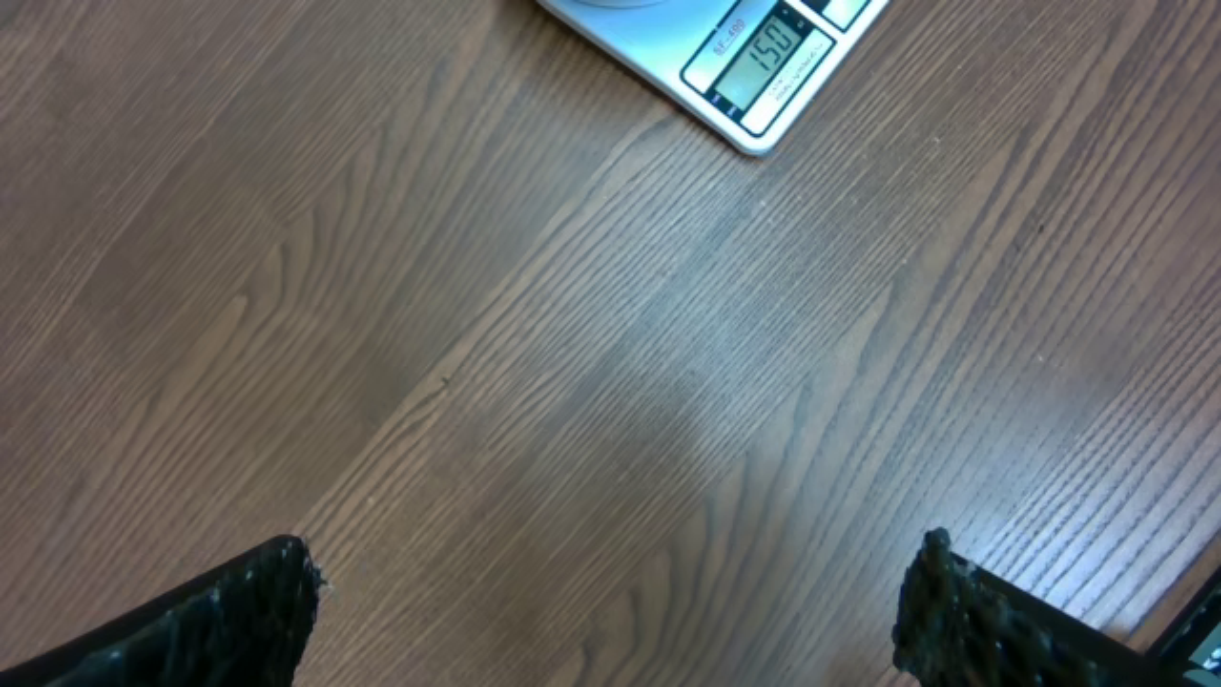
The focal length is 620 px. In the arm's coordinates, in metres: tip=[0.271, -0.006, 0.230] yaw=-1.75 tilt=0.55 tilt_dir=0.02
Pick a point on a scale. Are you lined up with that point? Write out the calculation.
Scale: at (739, 56)
Where the gripper would land: (663, 445)
Gap right in the picture ≈ 0.041 m
Gap up in the picture ≈ 0.207 m
Picture right, in the arm's axes = (cos(yaw), sin(yaw)) = (cos(-1.75), sin(-1.75)) = (-0.178, -0.984)
Picture up, in the arm's axes = (-sin(yaw), cos(yaw)) = (0.984, -0.178)
Move = gap right * picture right + gap up * picture up = 0.041 * (-0.178, -0.984) + 0.207 * (0.984, -0.178) = (0.196, -0.077) m
Target = tip + move = (0.271, -0.006) + (0.196, -0.077) = (0.467, -0.083) m
Distance to move = sqrt(0.196^2 + (-0.077)^2) = 0.211 m
Lined up (within 0.02 m)? 0.211 >= 0.02, so no
